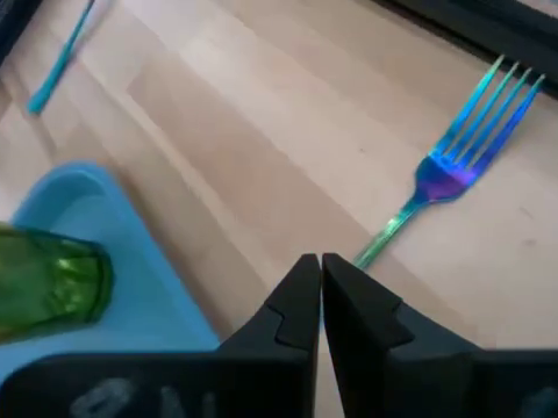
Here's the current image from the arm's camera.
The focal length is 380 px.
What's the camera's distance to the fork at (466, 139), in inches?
6.7 inches
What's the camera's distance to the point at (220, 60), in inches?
10.3 inches
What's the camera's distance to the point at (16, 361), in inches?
12.1 inches
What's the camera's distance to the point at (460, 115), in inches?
6.8 inches
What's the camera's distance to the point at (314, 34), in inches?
9.0 inches
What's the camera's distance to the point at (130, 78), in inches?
12.1 inches
